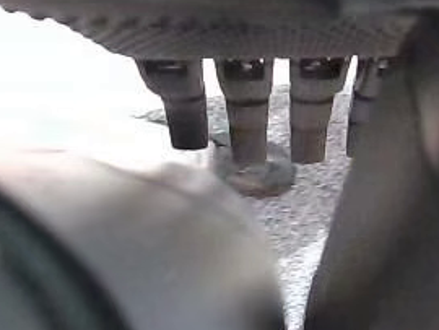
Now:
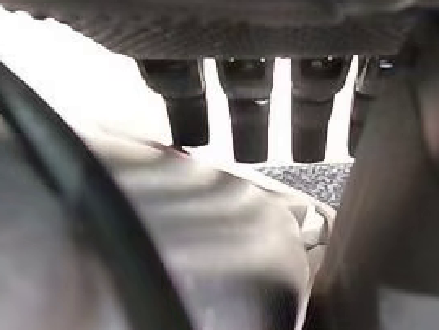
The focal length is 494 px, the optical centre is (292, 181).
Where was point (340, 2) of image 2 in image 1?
on the gripper
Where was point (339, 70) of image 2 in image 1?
on the gripper
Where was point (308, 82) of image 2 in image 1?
on the gripper
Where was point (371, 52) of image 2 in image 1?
on the gripper
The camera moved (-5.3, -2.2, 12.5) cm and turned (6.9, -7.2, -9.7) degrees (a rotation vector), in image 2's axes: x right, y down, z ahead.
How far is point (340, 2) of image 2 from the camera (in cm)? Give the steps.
In image 1: it moves with the camera, so can't triangulate
Estimated depth ~ 6.2 cm
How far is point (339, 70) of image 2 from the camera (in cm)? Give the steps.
In image 1: it moves with the camera, so can't triangulate
Estimated depth ~ 13.7 cm
